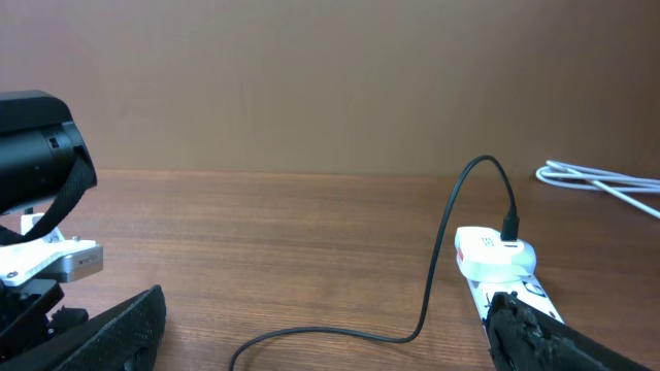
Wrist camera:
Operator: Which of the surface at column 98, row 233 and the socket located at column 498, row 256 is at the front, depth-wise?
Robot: socket located at column 498, row 256
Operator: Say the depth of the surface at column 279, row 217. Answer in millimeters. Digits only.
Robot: 503
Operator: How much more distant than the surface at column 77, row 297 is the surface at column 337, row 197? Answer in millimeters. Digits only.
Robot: 201
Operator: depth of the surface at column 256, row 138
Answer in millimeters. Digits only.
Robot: 634
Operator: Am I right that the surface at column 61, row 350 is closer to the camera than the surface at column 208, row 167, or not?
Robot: yes
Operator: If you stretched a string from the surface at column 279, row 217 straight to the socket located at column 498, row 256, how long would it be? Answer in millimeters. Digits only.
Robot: 298
